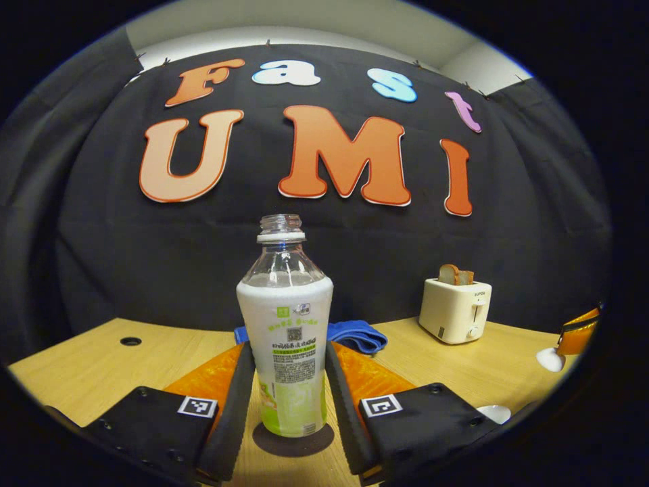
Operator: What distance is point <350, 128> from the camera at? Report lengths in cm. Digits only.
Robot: 47.9
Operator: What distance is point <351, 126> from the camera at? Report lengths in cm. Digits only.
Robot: 48.0
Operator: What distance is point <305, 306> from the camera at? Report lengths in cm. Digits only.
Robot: 9.4
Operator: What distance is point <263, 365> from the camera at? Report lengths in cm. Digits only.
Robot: 9.9
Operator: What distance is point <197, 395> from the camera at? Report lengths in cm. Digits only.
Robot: 5.8
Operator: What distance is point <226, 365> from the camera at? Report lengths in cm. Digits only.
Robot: 8.7
